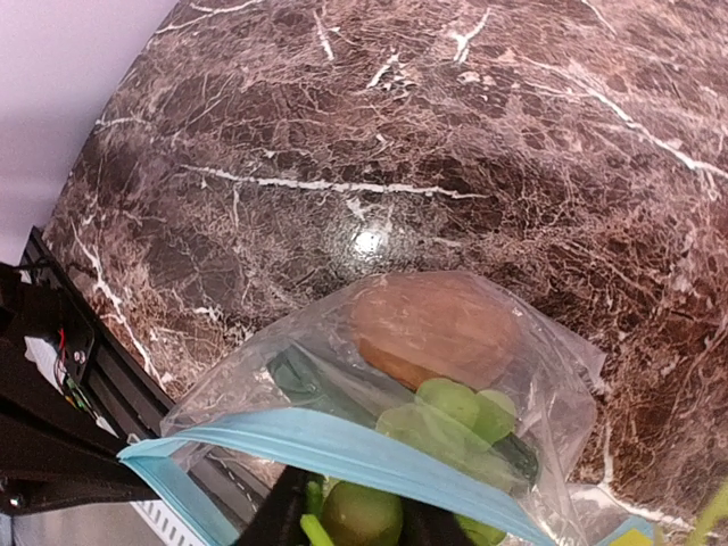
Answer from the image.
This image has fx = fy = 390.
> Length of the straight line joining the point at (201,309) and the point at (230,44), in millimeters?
Somewhere around 292 millimeters.
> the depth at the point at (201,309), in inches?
That's 11.6 inches.
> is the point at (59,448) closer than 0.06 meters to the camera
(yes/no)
No
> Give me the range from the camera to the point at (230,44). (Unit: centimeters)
Estimated at 36.7 centimeters.
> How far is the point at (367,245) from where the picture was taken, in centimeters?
25.4 centimeters from the camera.
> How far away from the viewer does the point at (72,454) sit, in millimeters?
The camera is 94 millimeters from the point at (72,454).
